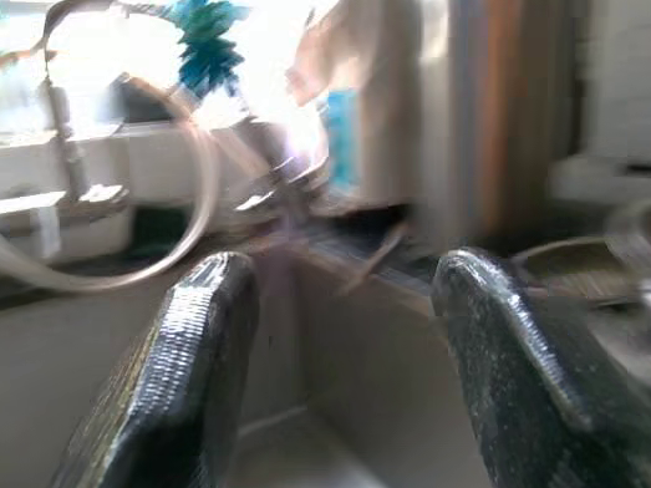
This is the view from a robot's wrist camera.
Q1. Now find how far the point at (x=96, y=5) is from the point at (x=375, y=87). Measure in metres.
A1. ~0.252 metres

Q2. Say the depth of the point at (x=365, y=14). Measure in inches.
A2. Somewhere near 18.4 inches.

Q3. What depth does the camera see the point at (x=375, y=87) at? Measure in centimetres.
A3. About 47.0 centimetres from the camera.

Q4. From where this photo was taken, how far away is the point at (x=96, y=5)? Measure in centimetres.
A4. Approximately 41.2 centimetres.

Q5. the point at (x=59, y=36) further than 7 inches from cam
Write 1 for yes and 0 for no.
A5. 1

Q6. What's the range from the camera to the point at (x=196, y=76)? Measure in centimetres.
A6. About 35.5 centimetres from the camera.

